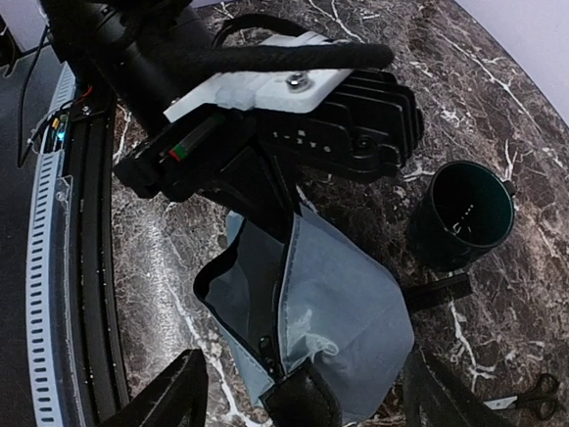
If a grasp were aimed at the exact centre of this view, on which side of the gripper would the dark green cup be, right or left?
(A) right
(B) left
(A)
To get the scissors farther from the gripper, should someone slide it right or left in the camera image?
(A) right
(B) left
(A)
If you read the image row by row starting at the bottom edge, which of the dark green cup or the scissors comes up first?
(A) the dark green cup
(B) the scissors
(B)
